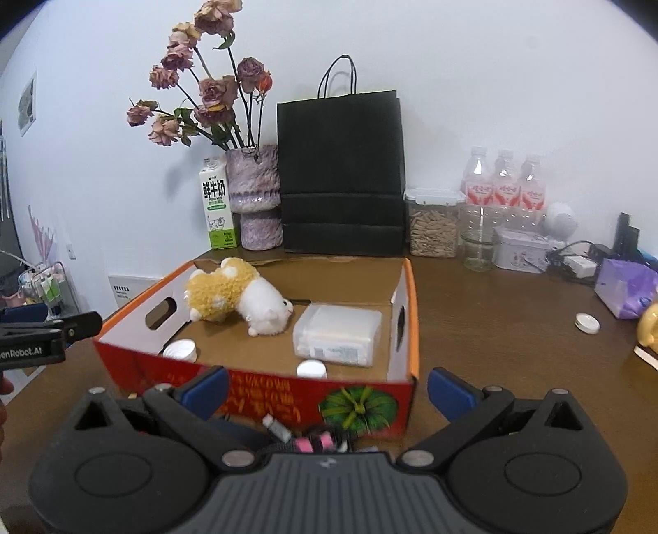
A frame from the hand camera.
> Distance of the surface at (256, 245) from the lens? (in cm)
70
> Distance of the surface at (100, 419) from the lens? (in cm)
7
> Distance of the surface at (494, 60) from the lens? (in cm)
43
> Distance of the surface at (255, 374) from the lens? (in cm)
22
> Distance of the surface at (392, 58) from the lens? (in cm)
50
> Distance of the surface at (565, 311) from the lens? (in cm)
37
> Any idea how far the surface at (100, 419) is from the surface at (494, 60)? (in cm)
77
